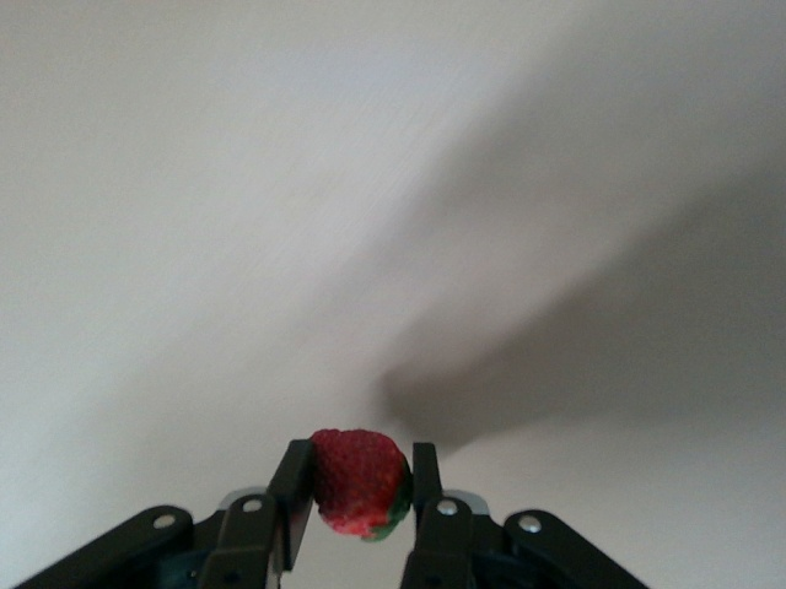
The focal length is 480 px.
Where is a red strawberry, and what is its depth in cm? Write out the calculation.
Pixel: (364, 477)
Endpoints: (359, 430), (366, 539)
Size in the image = sqrt((366 - 359)^2 + (539 - 430)^2) = 109 px
Physical size ≈ 3.2 cm
Depth = focal length * physical size / size in the image = 480 * 3.2 / 109 = 14.1 cm
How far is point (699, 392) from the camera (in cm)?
16.6
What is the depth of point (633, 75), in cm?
14.5
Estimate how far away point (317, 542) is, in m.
0.22
